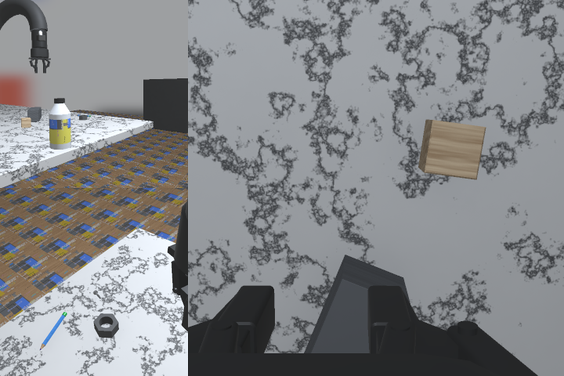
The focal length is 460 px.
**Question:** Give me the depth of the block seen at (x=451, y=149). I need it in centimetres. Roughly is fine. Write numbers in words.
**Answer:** Thirty-two centimetres.

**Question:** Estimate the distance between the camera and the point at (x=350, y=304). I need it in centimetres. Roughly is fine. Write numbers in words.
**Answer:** Thirty-one centimetres.

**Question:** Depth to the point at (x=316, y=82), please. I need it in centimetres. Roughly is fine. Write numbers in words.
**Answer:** Thirty-five centimetres.

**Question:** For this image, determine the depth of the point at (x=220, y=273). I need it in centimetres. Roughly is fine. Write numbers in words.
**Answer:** Thirty-seven centimetres.

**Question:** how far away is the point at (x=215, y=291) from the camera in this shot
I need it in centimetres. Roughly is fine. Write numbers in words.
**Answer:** Thirty-seven centimetres.

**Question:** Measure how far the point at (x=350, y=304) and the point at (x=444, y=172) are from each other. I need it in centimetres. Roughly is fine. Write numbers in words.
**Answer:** Eleven centimetres.

